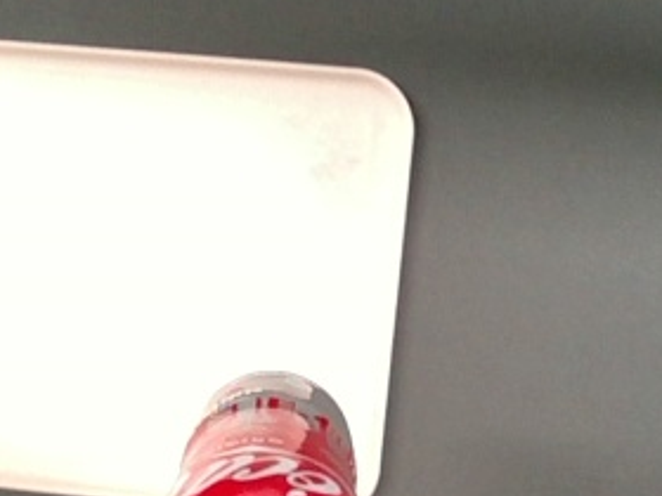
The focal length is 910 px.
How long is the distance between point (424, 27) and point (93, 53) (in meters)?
0.195

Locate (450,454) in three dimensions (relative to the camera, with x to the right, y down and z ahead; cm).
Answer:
(7.3, 12.7, 55.1)

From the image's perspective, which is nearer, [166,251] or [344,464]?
[344,464]

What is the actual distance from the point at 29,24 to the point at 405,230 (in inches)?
10.00

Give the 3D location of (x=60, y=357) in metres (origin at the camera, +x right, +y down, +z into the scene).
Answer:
(-0.166, 0.067, 0.549)

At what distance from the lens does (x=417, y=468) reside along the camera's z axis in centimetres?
55.1

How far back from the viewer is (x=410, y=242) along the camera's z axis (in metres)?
0.552

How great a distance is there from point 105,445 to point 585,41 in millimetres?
373

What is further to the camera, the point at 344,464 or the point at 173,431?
the point at 173,431

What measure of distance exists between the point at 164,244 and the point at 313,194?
0.308 ft

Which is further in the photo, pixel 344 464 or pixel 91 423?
pixel 91 423

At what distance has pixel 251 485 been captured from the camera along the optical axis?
178mm

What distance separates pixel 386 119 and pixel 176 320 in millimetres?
172

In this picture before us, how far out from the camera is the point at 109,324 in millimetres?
549

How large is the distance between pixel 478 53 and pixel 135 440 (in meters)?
0.309

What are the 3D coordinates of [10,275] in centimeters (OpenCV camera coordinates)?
(-19.5, 1.7, 54.9)

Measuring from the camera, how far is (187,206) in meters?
0.550

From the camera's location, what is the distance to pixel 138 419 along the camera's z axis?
21.59 inches

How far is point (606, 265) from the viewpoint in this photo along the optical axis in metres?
0.552

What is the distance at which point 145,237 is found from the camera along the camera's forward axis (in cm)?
55.0

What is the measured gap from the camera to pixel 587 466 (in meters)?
0.551
